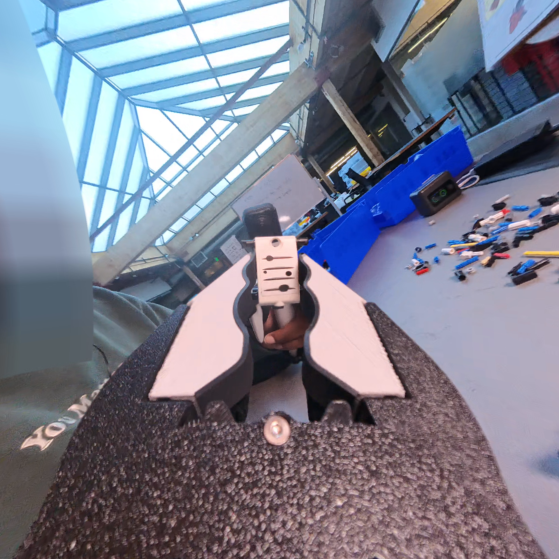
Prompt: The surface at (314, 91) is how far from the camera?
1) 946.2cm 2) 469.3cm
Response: 2

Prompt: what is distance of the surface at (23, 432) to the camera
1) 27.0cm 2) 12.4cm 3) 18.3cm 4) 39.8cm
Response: 3

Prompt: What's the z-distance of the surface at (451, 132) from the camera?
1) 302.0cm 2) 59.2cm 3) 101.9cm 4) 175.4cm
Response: 2

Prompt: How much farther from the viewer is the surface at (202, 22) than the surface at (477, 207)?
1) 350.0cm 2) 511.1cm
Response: 1

